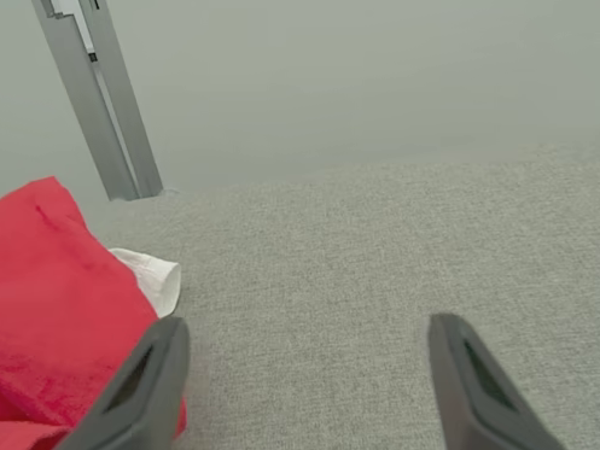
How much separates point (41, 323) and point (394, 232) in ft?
0.675

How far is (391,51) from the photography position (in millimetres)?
723

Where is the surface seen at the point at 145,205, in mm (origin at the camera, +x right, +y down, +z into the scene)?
(-116, -14, 451)

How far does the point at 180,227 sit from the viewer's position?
1.309 ft

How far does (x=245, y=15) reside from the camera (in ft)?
2.296

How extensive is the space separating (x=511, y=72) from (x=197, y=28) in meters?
0.375

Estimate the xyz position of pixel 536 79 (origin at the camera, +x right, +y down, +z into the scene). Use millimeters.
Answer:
(286, -174, 746)

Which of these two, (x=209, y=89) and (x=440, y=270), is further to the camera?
(x=209, y=89)

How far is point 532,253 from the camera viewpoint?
1.018 feet

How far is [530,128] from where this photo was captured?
774 millimetres

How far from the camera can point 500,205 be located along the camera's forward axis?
362 millimetres

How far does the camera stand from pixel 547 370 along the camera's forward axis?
0.773 feet

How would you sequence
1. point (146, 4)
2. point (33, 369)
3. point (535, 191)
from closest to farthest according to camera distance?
1. point (33, 369)
2. point (535, 191)
3. point (146, 4)

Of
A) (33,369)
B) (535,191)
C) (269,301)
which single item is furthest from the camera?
(535,191)

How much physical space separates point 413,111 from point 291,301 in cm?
51.2

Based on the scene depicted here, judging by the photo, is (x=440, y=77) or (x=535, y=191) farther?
(x=440, y=77)

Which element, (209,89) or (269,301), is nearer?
(269,301)

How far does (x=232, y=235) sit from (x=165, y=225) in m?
0.059

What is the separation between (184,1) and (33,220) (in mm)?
501

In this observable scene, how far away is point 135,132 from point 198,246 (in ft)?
1.443

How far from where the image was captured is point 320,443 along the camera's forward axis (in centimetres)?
22.0

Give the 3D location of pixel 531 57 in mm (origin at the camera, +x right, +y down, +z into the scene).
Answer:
(274, -197, 733)

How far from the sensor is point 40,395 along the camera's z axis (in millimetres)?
190
